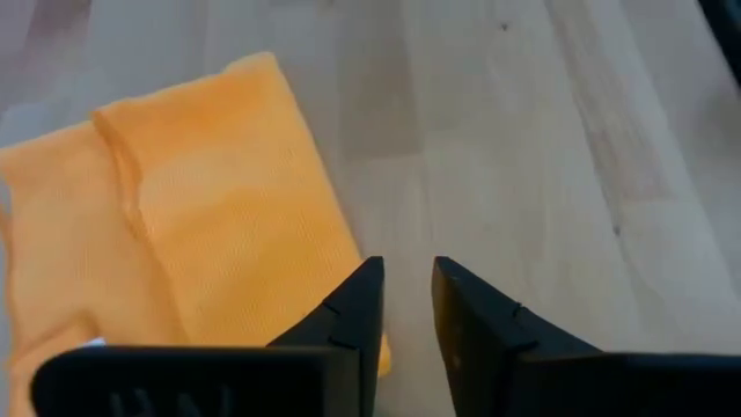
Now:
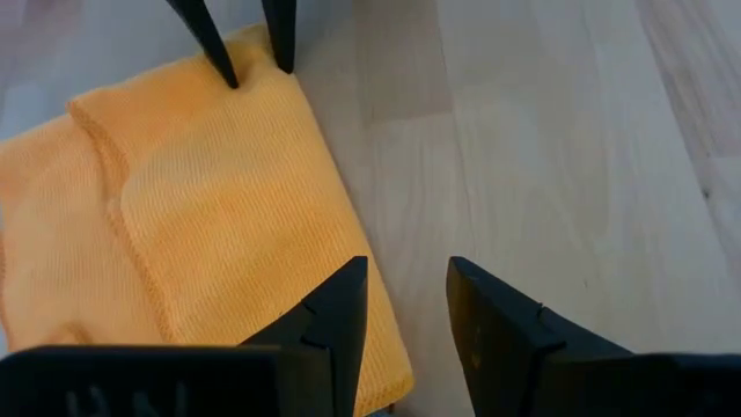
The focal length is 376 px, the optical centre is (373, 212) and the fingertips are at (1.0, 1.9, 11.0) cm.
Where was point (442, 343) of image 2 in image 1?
[421, 335]
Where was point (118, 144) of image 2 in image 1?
[134, 151]
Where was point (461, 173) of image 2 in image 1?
[426, 202]
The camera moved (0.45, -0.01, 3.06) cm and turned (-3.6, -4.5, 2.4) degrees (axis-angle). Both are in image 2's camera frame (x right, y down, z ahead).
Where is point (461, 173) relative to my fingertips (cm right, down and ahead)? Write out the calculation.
Same point in image 1: (426, 202)
Lens distortion: small
Without the rotation = (426, 202) rotated by (3.6, 4.5, -2.4) degrees = (456, 175)
Shift in x = 456 - 461 = -5 px, too small to triangulate
Estimated depth: about 17.6 cm
Right of the camera = (x - centre x) * depth / focal length = (461 - 373) * 17.6 / 376 = 4.1 cm
Down from the camera = (y - centre y) * depth / focal length = (173 - 212) * 17.6 / 376 = -1.8 cm
From the fingertips = (right, down, depth) - fingertips = (4.1, -1.8, 17.6) - (1.0, 1.9, 11.0) = (3.1, -3.7, 6.6) cm
Between the fingers? no
